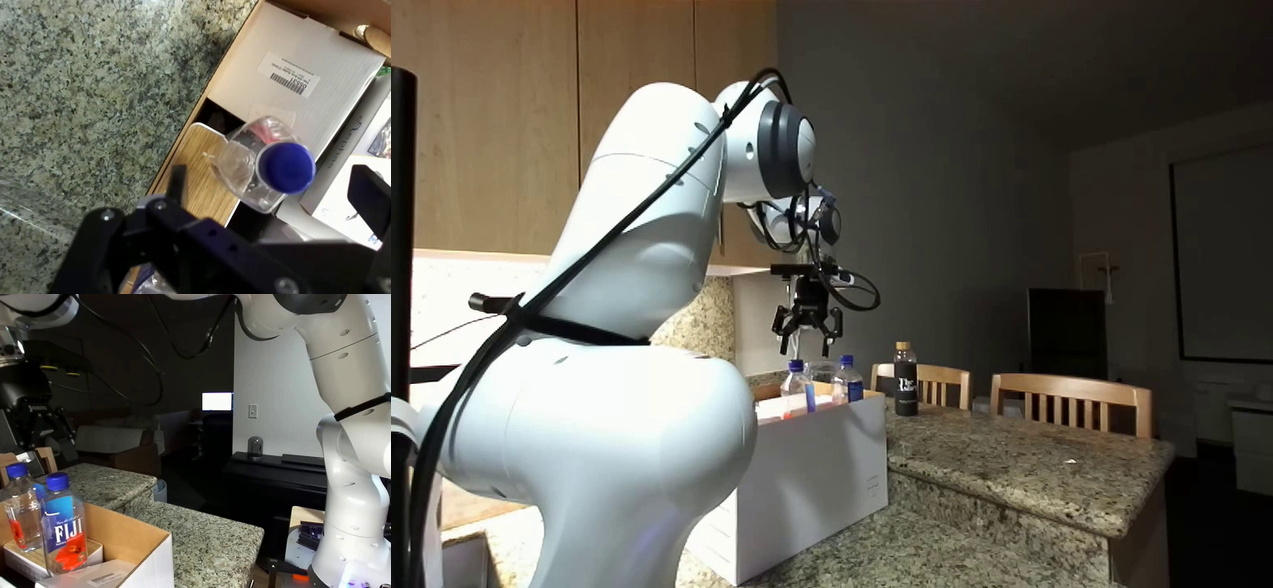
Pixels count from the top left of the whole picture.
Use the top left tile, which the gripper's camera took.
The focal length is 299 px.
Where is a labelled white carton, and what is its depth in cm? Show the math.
Location: (298, 53)
Opposite edges: (240, 43), (349, 112)
Span in the image = sqrt((349 - 240)^2 + (112 - 43)^2) = 129 px
True span: about 14.7 cm
Distance from the camera = focal length * true span / span in the image = 299 * 14.7 / 129 = 34.1 cm
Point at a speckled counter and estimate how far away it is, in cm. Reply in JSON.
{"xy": [54, 81], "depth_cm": 49.1}
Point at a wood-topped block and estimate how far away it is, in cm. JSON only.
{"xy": [204, 167], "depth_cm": 34.6}
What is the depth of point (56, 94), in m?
0.49
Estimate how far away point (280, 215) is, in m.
0.36
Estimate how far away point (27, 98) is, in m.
0.49
